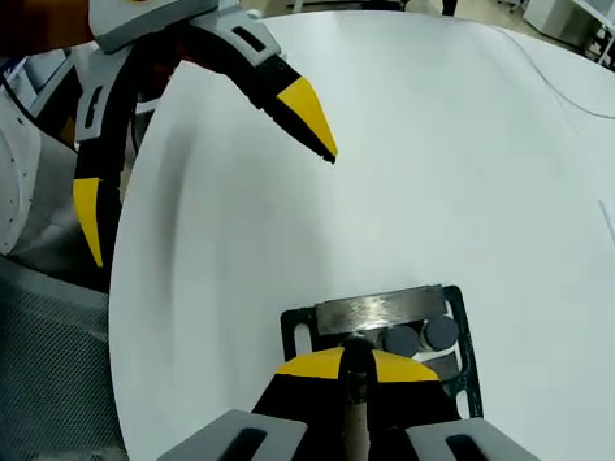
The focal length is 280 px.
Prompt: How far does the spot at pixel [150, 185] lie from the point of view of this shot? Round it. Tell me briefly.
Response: 10 in, roughly.

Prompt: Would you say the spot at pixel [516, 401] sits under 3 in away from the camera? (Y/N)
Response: N

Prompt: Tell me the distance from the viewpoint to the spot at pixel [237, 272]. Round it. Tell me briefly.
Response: 9 in, roughly.

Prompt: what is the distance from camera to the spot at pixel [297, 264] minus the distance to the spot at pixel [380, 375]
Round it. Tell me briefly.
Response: by 5 in

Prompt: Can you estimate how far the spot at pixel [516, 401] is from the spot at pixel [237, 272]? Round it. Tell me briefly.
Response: Around 10 in, point to point.

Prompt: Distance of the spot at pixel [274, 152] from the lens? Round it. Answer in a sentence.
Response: Its depth is about 10 in.

